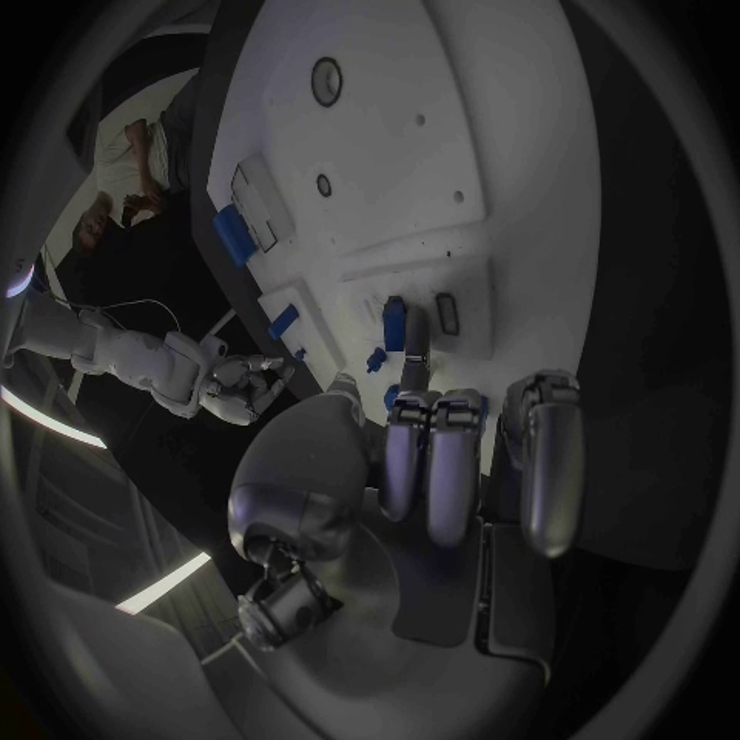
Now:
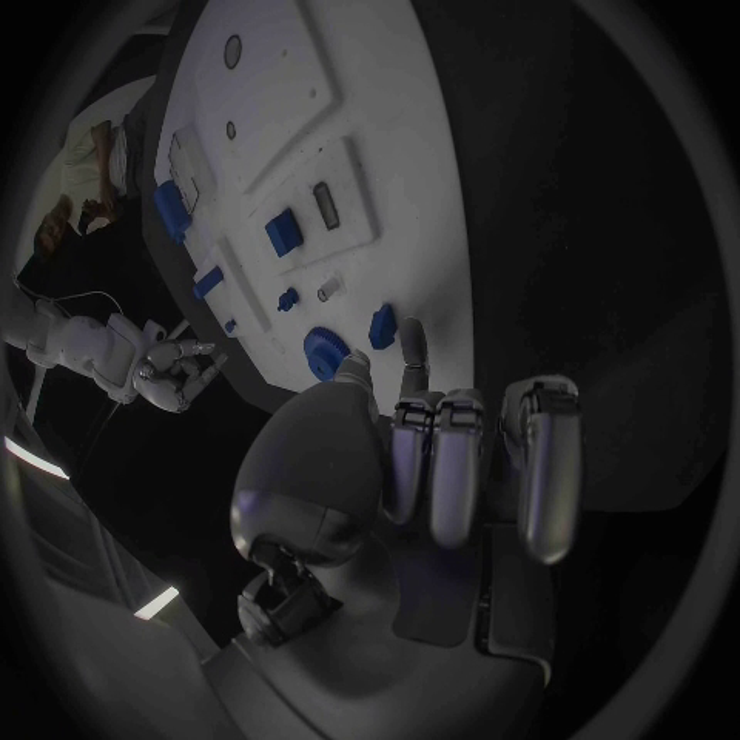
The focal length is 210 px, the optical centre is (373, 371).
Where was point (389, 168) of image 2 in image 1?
[522, 305]
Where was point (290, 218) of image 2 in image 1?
[402, 310]
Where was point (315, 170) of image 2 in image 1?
[442, 278]
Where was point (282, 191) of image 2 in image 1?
[394, 279]
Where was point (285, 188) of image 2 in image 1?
[399, 278]
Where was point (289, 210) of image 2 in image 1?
[399, 299]
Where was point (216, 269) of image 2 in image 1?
[291, 307]
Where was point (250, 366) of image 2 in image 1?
[310, 379]
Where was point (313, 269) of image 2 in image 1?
hidden
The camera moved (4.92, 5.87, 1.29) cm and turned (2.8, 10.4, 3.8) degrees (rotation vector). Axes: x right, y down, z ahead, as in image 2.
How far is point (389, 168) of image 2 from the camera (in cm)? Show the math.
Match in image 1: (522, 305)
Lens distortion: too large to triangulate
Depth ≈ 9.1 cm
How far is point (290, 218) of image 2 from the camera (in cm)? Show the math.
Match in image 1: (402, 310)
Lens distortion: too large to triangulate
Depth ≈ 12.5 cm
